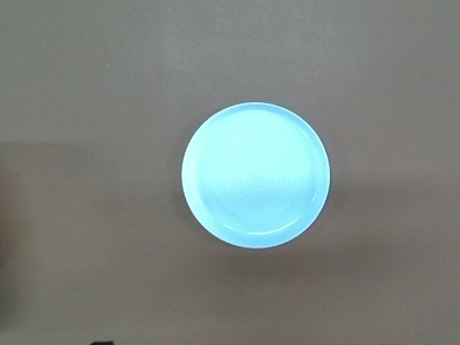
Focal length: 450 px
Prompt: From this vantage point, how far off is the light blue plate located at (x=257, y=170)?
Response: Around 22.6in.

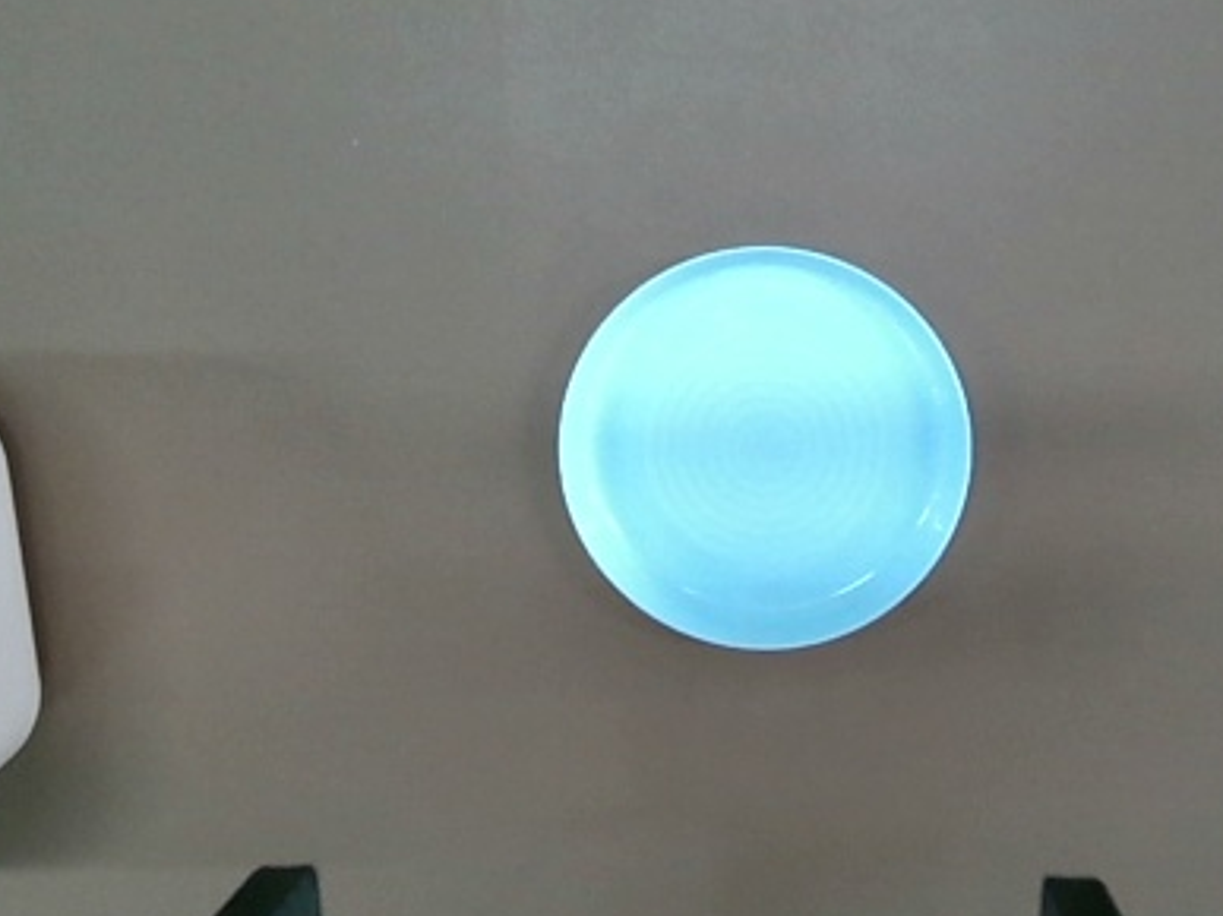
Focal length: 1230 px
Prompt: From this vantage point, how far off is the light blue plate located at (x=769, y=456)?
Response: Around 22.1in.

